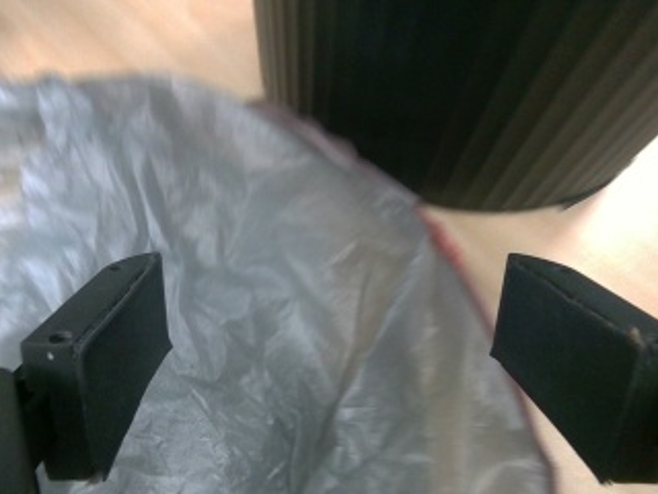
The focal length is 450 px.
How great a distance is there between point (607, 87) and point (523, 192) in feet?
0.159

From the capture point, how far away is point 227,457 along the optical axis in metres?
0.133

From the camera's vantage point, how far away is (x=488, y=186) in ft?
0.575

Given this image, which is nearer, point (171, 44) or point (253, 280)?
point (253, 280)

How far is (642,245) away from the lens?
19.1cm

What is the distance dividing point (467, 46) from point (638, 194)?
126 millimetres

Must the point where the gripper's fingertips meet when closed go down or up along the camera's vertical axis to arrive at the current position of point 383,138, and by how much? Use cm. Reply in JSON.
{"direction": "up", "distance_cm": 4.7}

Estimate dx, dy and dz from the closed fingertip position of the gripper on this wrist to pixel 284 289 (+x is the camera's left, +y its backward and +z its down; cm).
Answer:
(1.5, -5.2, 0.9)

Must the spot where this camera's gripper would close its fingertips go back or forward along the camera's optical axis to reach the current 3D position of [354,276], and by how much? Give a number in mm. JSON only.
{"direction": "forward", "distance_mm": 55}

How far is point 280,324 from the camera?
15.8cm

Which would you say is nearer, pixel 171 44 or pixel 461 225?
pixel 461 225

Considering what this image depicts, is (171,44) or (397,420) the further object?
(171,44)

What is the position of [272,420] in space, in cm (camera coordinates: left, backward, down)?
(1.8, -14.1, 5.5)

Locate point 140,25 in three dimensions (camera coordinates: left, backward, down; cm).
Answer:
(10.8, -24.8, -12.8)

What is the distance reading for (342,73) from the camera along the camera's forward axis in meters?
0.158

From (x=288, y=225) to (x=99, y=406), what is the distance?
0.119 m

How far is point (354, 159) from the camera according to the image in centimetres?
18.8

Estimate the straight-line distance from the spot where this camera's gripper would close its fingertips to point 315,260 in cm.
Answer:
5.7

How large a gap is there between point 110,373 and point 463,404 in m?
0.109

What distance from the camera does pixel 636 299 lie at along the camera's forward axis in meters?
0.177

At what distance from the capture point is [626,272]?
7.20 inches

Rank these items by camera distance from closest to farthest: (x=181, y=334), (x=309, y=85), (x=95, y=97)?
1. (x=181, y=334)
2. (x=309, y=85)
3. (x=95, y=97)

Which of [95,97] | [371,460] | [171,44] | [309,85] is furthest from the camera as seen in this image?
[171,44]

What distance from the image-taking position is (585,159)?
0.169 meters

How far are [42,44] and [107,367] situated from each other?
0.807 feet

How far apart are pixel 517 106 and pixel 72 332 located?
138mm

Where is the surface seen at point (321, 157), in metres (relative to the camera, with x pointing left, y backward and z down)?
(0.003, -0.190, -0.038)
